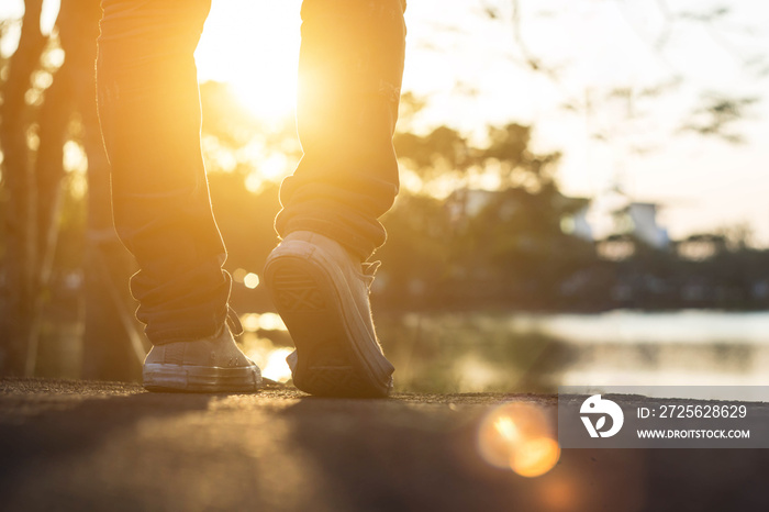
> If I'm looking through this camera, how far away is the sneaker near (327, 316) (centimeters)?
around 147.8cm
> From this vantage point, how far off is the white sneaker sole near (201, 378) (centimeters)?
around 156.2cm
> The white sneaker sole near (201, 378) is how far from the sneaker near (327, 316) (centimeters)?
around 19.6cm
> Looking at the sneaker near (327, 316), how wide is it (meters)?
around 0.098m
